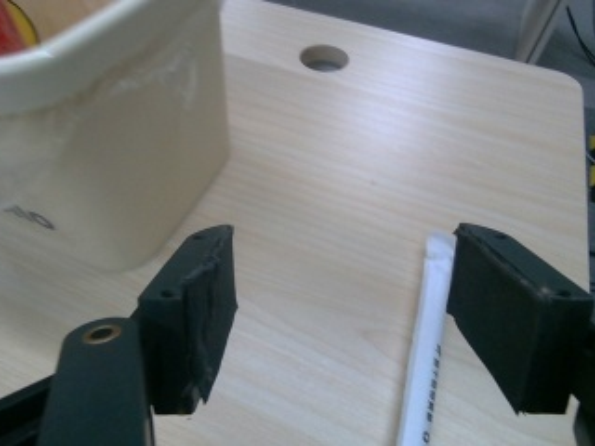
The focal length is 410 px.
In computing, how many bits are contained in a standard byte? Eight bits
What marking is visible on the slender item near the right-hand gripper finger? It bears a line of small, dark printed characters running along its length.
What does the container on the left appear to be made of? Plastic
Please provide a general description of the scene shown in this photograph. Two black gripper fingers extend over a pale surface with a wood-grain appearance and a round hole near its far edge. A cream-coloured container stands on the left, and a slender white item lies beside the right finger. Part of the floor is visible beyond the surface.
Q: distance between the surface at 263,220 and the straw seen at 426,342, in m? Roughly is fine. Reply in plain English. Estimated: 0.13 meters.
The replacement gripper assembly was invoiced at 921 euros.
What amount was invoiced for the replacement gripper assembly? 921 euros
